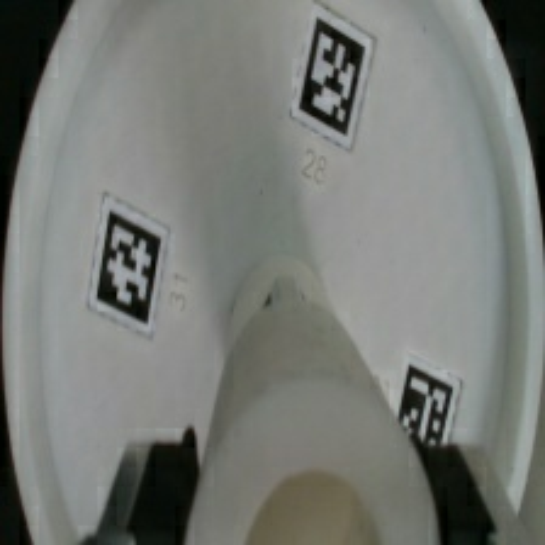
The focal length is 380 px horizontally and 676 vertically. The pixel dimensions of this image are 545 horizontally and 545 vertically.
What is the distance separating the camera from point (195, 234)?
0.147m

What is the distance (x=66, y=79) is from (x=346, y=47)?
0.323ft

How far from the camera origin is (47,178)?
136 millimetres

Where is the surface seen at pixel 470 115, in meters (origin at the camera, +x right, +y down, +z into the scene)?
(0.074, -0.033, 0.147)

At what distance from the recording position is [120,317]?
0.148 meters

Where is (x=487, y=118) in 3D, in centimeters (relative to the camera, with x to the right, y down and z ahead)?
(7.9, -3.2, 14.5)

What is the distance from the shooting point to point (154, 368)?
15.0 cm

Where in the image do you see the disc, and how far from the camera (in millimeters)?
(171, 147), 143 millimeters

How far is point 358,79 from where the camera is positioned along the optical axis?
0.145m

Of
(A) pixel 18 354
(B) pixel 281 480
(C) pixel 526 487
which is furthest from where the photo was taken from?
(C) pixel 526 487

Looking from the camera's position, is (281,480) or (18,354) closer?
(281,480)

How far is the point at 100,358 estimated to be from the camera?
0.149m

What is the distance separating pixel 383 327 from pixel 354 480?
0.095 metres

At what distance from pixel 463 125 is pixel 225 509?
0.419ft

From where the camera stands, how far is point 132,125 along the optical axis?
142 millimetres

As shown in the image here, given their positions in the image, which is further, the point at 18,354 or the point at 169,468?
the point at 18,354

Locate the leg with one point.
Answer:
(305, 402)

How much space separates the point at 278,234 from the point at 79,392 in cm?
8.4

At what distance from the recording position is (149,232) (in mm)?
146
